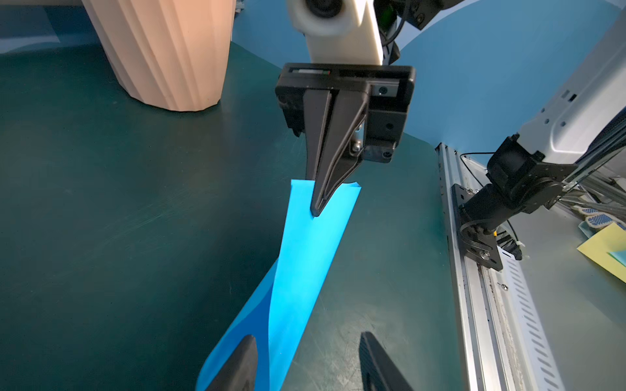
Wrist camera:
How far does the paper at <281, 306> sit to either side of the jaws?
=> The left-right offset of the paper at <281, 306> with respect to the end effector is 1.6 cm left.
how far do I still have to push forward to be even with the paper at <281, 306>
=> Ignoring sideways offset, the paper at <281, 306> is ahead of the fingertips along the gripper's axis by 2.3 cm.
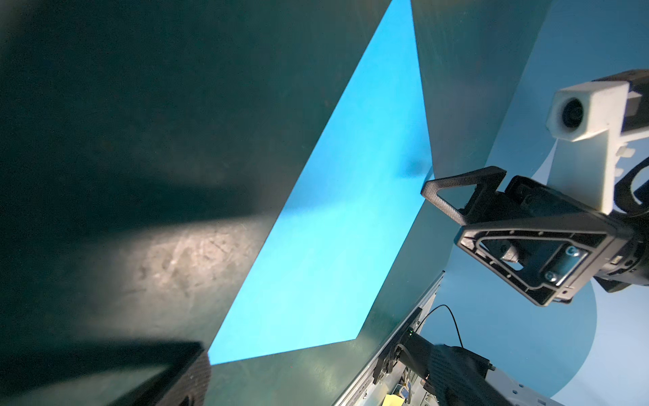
how far do I still have to push forward to be even with the blue strip at <321, 268>
=> Ignoring sideways offset, the blue strip at <321, 268> is ahead of the fingertips along the gripper's axis by 5.2 cm.
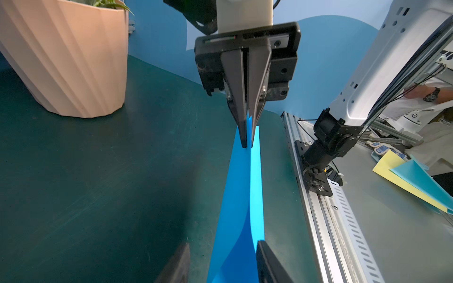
how far do I still have to push forward to be even with the ribbed tan flowerpot at <63, 40>
=> Ignoring sideways offset, the ribbed tan flowerpot at <63, 40> is ahead of the fingertips along the gripper's axis by 19.8 cm.
